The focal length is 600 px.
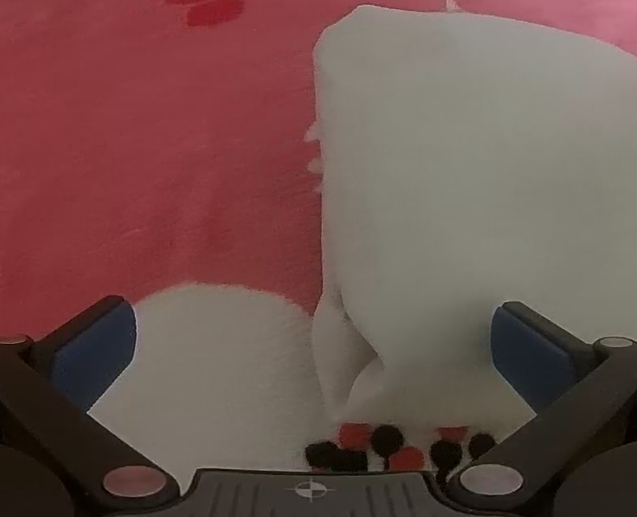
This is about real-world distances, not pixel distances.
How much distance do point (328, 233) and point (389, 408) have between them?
5.4cm

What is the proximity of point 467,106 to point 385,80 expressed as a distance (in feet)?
0.10

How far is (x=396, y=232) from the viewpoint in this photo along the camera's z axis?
0.559 feet

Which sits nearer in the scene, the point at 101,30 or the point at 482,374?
the point at 482,374

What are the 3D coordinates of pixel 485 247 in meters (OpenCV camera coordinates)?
(0.048, -0.002, 0.171)

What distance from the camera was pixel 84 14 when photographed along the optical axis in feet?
1.01

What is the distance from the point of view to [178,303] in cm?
20.2

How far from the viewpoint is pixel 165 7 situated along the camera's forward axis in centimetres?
31.7

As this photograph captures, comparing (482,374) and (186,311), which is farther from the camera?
(186,311)

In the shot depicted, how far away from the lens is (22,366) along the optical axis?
0.287 ft

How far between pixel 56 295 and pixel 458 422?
0.454 feet

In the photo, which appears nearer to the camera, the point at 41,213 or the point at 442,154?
the point at 442,154

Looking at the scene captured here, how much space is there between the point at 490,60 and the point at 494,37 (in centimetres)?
1.3

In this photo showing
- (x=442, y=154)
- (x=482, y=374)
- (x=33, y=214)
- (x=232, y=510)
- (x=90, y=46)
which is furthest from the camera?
(x=90, y=46)

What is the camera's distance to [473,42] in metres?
0.20

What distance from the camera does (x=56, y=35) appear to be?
29.3cm

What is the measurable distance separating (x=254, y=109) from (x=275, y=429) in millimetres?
147

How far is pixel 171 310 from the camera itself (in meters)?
0.20

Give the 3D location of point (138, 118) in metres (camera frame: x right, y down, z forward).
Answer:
(-0.080, -0.061, 0.256)

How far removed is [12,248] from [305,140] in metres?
0.13

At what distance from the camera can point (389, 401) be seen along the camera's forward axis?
162 millimetres

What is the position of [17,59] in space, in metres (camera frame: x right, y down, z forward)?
(-0.159, -0.099, 0.277)

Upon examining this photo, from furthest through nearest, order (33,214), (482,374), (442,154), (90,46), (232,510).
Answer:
(90,46) > (33,214) > (442,154) > (482,374) > (232,510)
